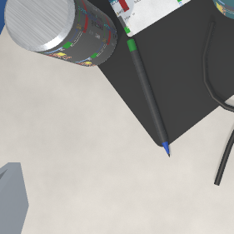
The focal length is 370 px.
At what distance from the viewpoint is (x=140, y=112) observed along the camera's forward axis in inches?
16.48

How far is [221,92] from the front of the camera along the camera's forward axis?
0.390m

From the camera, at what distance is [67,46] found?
1.088ft

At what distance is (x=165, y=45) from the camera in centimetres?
40.8

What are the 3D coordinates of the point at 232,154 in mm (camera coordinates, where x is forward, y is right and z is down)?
(388, 124, 40)

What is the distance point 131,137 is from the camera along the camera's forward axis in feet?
1.385

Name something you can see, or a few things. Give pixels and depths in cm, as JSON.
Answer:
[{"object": "pen", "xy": [148, 95], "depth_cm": 40.7}]

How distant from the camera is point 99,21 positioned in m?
0.369

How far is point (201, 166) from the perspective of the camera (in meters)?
0.399

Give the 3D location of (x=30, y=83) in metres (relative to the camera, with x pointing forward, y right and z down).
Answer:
(0.460, -0.103, -0.040)

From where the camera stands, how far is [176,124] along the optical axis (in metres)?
0.406
